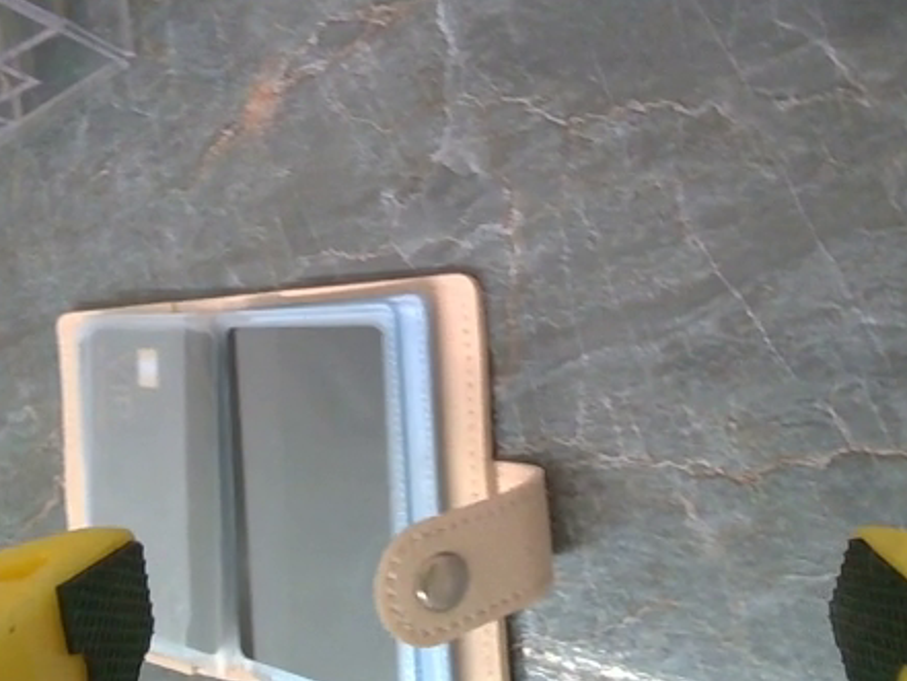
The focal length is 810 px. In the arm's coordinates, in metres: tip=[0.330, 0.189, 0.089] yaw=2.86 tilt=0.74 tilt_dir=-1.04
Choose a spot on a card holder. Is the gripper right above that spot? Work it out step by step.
Card holder: pixel (467, 566)
Going straight down, the gripper lands at: (697, 453)
Offset right in the picture ~ -0.035 m
Offset up in the picture ~ -0.020 m
Picture right, in the arm's axes = (cos(yaw), sin(yaw)) = (cos(2.86), sin(2.86)) = (-0.961, 0.278)
Picture up, in the arm's axes = (-sin(yaw), cos(yaw)) = (-0.278, -0.961)
Move = offset right * picture right + offset up * picture up = -0.035 * (-0.961, 0.278) + (-0.020) * (-0.278, -0.961) = (0.039, 0.009) m
Goal = tip + move = (0.330, 0.189) + (0.039, 0.009) = (0.369, 0.198) m
Distance to move = sqrt(0.039**2 + 0.009**2) = 0.040 m
Lined up (within 0.02 m)? 0.040 >= 0.02, so no
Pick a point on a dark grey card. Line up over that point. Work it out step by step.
Dark grey card: pixel (307, 383)
Going straight down, the gripper lands at: (697, 453)
Offset right in the picture ~ -0.093 m
Offset up in the picture ~ 0.008 m
Picture right, in the arm's axes = (cos(yaw), sin(yaw)) = (cos(2.86), sin(2.86)) = (-0.961, 0.278)
Picture up, in the arm's axes = (-sin(yaw), cos(yaw)) = (-0.278, -0.961)
Move = offset right * picture right + offset up * picture up = -0.093 * (-0.961, 0.278) + 0.008 * (-0.278, -0.961) = (0.087, -0.034) m
Goal = tip + move = (0.330, 0.189) + (0.087, -0.034) = (0.417, 0.155) m
Distance to move = sqrt(0.087**2 + (-0.034)**2) = 0.093 m
Lined up before moving (within 0.02 m)? 0.093 >= 0.02, so no
